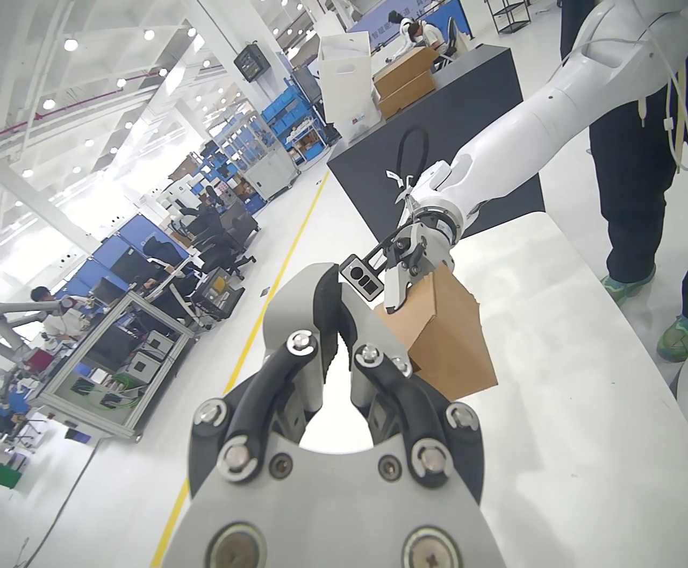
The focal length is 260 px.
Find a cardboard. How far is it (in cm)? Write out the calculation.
Position in the image: (421, 85)
Opposite edges: (380, 111), (433, 78)
Size in the image = sqrt((433 - 380)^2 + (111 - 78)^2) = 62 px
Real size: about 21.2 cm
Distance from the camera = focal length * real size / size in the image = 260 * 21.2 / 62 = 88.9 cm
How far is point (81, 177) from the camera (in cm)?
624.6
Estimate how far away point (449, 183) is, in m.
0.35
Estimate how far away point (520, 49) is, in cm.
334.1
